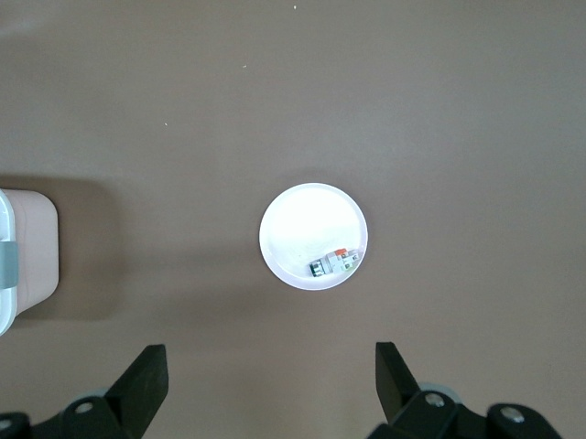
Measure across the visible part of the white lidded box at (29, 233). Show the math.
Actual span ≈ 18.9 cm
Edge pixels: (29, 191), (29, 307)
Span in pixels = 307 − 191 = 116 px
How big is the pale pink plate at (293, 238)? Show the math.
Actual span ≈ 18.6 cm
Edge pixels: (259, 236), (367, 236)
Span in pixels = 367 − 259 = 108 px
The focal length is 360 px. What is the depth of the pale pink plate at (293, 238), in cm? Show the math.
Distance = focal length × actual span ÷ span in pixels = 360 × 18.6 ÷ 108 = 62.0 cm
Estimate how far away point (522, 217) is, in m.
0.613
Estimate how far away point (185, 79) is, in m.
0.605
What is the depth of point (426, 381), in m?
0.644
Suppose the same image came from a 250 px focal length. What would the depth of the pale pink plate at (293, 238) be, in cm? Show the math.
Distance = focal length × actual span ÷ span in pixels = 250 × 18.6 ÷ 108 = 43.1 cm
